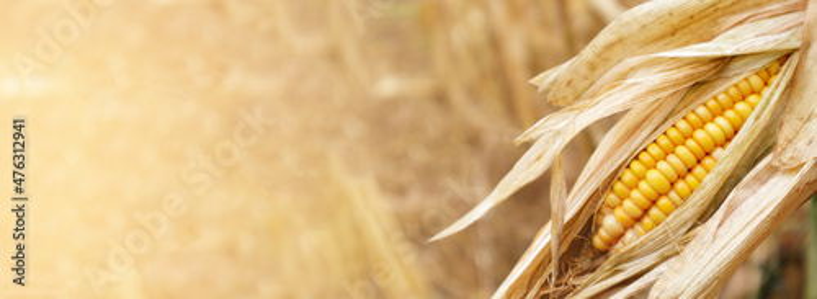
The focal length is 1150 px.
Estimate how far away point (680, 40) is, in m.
0.632
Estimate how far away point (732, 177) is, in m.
0.606
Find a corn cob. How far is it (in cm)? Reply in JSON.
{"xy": [677, 162], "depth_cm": 60.1}
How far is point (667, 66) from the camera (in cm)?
62.3
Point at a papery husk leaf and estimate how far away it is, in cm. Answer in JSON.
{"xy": [579, 121], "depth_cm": 62.5}
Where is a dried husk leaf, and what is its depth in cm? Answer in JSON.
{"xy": [558, 208], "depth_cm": 59.9}
